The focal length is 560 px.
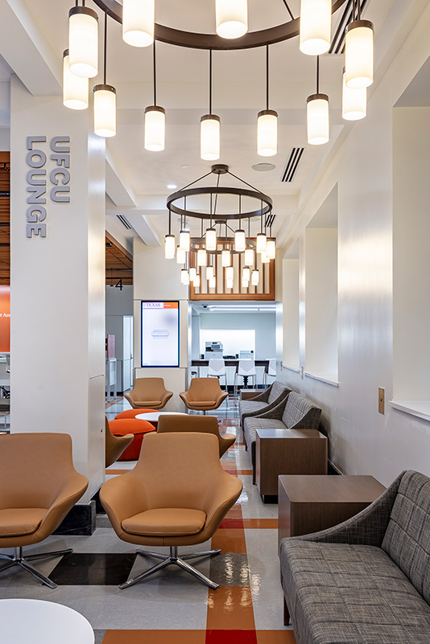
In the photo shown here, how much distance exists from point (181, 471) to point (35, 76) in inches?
120

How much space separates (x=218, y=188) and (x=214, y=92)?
4.97 ft

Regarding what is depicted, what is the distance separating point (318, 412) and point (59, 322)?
280cm

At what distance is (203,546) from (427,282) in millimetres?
2489

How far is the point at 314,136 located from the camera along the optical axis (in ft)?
7.75

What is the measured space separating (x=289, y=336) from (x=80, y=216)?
7146 mm

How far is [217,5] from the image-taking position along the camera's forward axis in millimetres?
1630

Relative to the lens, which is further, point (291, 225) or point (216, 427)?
point (291, 225)

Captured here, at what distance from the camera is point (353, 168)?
4.98 metres

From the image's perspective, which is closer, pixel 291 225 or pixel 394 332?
pixel 394 332

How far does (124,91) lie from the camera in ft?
15.3

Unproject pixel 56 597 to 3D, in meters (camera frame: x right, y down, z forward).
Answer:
(-0.91, 1.58, 3.24)

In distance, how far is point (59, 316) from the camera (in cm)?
441

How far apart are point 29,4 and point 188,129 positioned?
2.39m

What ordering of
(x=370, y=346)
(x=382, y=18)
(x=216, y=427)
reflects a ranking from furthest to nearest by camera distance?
(x=216, y=427)
(x=370, y=346)
(x=382, y=18)

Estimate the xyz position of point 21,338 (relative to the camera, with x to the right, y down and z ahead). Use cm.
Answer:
(-151, 13, 441)

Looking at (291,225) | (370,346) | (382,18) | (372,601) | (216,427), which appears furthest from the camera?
(291,225)

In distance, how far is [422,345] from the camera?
12.3 ft

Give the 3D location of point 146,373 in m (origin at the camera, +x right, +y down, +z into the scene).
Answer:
(-1.39, 1.05, 11.48)

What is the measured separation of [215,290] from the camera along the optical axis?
12.6 meters

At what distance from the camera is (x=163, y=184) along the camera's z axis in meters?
7.97

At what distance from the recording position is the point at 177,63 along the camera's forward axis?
4.29m

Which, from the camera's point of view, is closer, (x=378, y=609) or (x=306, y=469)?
(x=378, y=609)
